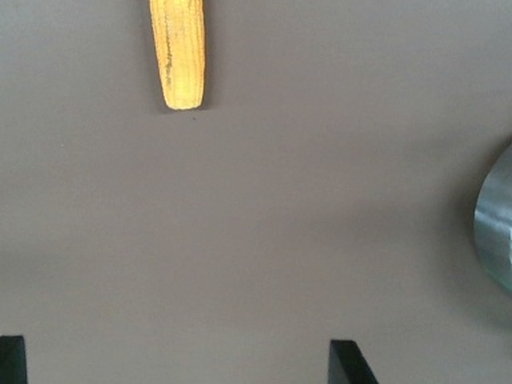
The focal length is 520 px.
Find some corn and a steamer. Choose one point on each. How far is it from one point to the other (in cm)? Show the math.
Corn: pixel (178, 24), depth ≈ 47.0 cm
Steamer: pixel (511, 229), depth ≈ 48.0 cm
Offset in the image plane ≈ 36.4 cm
Depth offset = 48.0 - 47.0 = 1.0 cm
Straight-line distance = √(offset in the image plane² + depth offset²) = √(36.4² + 1.0²) = 36.4 cm
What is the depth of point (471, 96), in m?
0.526
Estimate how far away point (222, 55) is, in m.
0.520
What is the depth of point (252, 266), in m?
0.572
